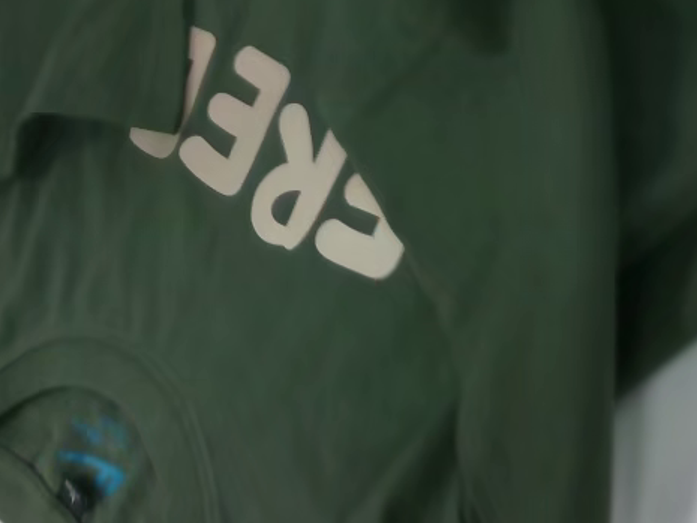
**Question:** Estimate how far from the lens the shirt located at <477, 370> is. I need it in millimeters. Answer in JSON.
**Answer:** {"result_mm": 264}

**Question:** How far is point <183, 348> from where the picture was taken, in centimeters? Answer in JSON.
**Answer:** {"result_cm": 34.1}

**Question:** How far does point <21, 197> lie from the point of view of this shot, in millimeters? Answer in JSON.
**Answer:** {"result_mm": 419}

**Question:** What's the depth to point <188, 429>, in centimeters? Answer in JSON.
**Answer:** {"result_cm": 33.1}

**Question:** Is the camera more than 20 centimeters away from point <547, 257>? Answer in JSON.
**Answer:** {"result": true}

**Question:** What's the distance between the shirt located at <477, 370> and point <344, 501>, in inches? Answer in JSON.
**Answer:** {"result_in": 2.4}

